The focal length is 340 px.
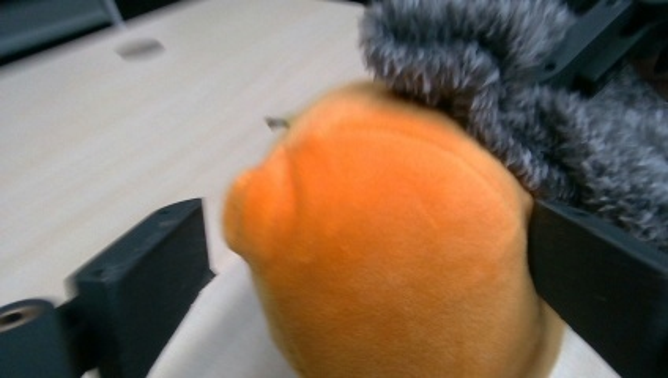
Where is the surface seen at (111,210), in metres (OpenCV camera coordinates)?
(-0.148, 0.014, 0.225)

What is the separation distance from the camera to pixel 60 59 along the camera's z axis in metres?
0.39

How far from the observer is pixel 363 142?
3.16 inches

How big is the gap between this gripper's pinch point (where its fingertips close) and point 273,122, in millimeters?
197

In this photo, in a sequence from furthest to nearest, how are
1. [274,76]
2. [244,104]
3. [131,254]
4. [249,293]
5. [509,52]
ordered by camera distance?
[274,76], [244,104], [249,293], [509,52], [131,254]

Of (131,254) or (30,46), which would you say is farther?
(30,46)

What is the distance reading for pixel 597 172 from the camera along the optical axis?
0.10m

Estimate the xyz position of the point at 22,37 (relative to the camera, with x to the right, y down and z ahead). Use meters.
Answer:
(-1.419, -0.694, 1.552)

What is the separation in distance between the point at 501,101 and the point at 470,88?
0.038 feet

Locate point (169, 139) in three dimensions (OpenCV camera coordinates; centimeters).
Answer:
(-13.4, -4.1, 27.7)

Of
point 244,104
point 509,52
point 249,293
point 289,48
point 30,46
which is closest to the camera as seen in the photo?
point 509,52

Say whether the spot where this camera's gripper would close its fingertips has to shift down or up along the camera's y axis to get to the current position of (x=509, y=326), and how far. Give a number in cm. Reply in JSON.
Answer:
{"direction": "down", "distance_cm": 2.5}

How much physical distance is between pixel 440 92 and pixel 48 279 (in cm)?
22.6

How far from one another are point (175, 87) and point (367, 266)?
1.085 ft

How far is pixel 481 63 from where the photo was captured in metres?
0.09

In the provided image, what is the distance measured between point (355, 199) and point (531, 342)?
0.188 feet

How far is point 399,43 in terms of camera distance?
9.3 centimetres

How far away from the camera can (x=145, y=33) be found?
0.44 m

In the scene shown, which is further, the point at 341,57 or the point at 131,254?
the point at 341,57

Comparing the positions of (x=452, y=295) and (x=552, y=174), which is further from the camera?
(x=552, y=174)

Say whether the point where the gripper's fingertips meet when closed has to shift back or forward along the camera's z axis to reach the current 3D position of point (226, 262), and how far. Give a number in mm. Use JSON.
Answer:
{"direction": "forward", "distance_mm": 81}

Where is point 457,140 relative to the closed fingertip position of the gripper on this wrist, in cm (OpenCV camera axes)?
(2.4, -2.1, -2.0)

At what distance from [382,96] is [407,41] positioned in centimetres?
1.7

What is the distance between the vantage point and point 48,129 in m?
0.29

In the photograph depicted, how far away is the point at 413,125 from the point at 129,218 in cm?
20.2

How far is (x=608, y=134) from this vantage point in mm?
97

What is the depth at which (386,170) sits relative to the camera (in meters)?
0.08
